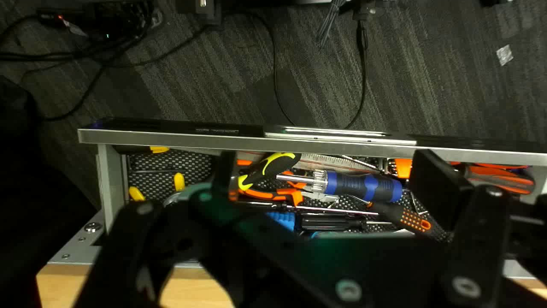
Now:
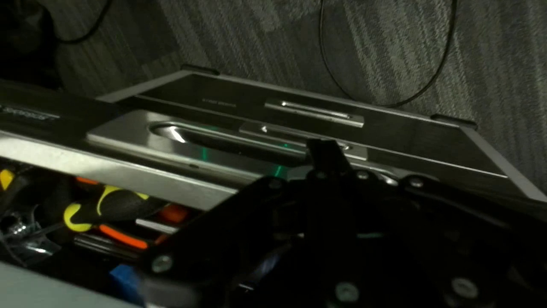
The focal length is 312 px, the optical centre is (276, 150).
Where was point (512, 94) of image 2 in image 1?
[409, 116]
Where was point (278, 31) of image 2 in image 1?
[243, 91]
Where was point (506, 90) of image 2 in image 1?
[405, 114]
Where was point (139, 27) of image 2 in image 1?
[123, 99]
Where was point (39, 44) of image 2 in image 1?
[24, 124]
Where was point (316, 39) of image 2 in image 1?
[273, 94]
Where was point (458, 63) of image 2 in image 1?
[372, 100]
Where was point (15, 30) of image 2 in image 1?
[2, 115]
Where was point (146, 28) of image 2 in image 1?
[130, 99]
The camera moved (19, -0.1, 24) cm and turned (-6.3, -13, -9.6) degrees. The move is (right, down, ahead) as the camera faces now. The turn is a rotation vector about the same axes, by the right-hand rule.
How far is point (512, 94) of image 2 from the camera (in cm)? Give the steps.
Match in image 1: (409, 116)
Lens distortion: small
With the camera's turn undone = (409, 116) rotated by (6.3, 13, 9.6) degrees = (514, 106)
Parallax in y = 106 - 94 = 12 px
Pixels from centre = 106 - 150 = -44 px
Depth = (focal length * move down - pixels from centre * move ahead) / parallax = (312 * (-0.1) - (-44) * 24) / 12 = (-31.2 - (-1056)) / 12 = 1024.8 / 12 = 85.4 cm
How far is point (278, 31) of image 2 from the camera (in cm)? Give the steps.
Match in image 1: (243, 91)
Lens distortion: small
With the camera's turn undone = (243, 91) rotated by (6.3, 13, 9.6) degrees = (328, 55)
Parallax in x = 328 - 278 = 50 px
Pixels from centre = 328 - 276 = 52 px
Depth = (focal length * move right - pixels from centre * move ahead) / parallax = (312 * 19 - 52 * 24) / 50 = (5928 - 1248) / 50 = 4680 / 50 = 93.6 cm
